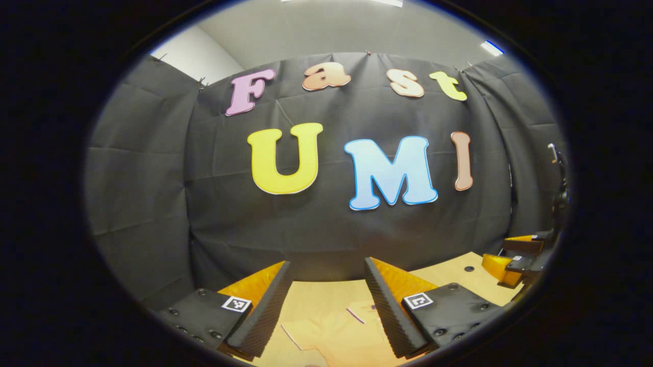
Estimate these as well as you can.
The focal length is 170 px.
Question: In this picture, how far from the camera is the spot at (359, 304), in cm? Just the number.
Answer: 44.7

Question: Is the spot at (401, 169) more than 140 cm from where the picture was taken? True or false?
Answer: False

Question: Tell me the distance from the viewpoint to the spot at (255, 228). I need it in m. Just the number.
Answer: 0.672

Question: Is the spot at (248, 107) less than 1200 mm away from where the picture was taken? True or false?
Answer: True

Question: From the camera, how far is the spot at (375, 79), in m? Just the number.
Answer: 0.703

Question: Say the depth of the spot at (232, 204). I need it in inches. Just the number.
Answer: 26.9

